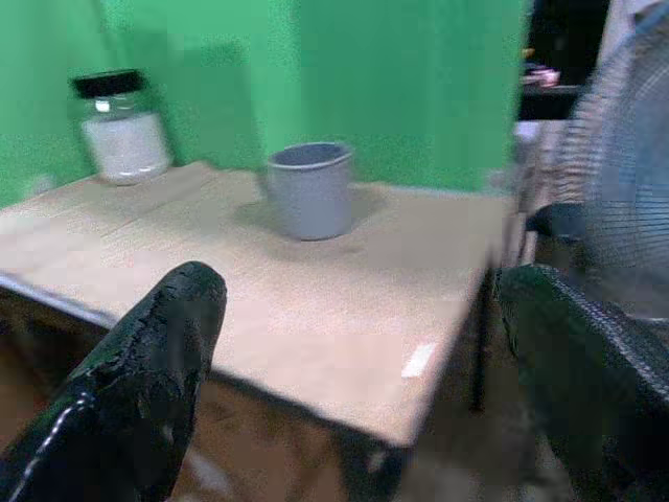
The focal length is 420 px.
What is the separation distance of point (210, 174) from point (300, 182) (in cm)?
29.9

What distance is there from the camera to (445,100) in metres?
0.435

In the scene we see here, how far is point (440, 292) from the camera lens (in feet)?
0.994

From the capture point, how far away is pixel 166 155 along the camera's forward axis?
0.666 m

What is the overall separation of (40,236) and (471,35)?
0.512 m

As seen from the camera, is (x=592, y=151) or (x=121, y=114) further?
(x=121, y=114)

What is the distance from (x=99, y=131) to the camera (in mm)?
610

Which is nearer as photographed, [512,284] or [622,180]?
[512,284]

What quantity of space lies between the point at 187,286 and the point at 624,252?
21.42 inches

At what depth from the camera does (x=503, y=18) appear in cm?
37.8

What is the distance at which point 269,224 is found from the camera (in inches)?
17.30

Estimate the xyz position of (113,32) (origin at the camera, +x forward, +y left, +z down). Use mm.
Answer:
(653, 342, -330)

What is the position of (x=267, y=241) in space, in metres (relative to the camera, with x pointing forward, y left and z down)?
(0.406, 0.064, -0.005)

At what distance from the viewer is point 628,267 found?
1.657 ft

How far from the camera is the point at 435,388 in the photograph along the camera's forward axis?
0.235m

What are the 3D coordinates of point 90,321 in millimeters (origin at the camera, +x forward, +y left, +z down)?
(316, 183, 56)

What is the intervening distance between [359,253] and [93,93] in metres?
0.474

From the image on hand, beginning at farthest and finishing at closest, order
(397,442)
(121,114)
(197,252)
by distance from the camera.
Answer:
(121,114) → (197,252) → (397,442)

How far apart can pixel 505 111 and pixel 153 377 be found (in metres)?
0.425

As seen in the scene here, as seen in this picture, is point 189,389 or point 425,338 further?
point 425,338

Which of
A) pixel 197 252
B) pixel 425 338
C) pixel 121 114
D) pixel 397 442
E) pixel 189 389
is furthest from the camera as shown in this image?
pixel 121 114

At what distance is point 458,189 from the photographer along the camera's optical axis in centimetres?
46.2
